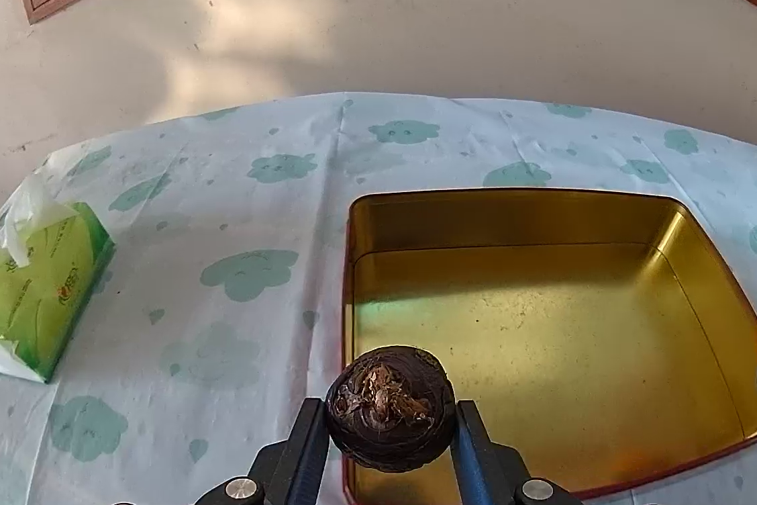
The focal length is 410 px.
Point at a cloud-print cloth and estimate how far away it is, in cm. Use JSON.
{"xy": [204, 336], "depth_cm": 23.7}
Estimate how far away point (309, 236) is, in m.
0.29
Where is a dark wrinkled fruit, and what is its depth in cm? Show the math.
Location: (390, 406)
Endpoints: (326, 411), (455, 407)
Size in pixels = sqrt((455 - 326)^2 + (411 - 407)^2) = 129 px
Physical size: about 3.5 cm
Depth = focal length * physical size / size in pixels = 410 * 3.5 / 129 = 11.1 cm
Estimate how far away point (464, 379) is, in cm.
21.6
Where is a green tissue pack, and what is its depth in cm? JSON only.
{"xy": [51, 252], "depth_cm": 22.2}
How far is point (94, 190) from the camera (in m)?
0.36
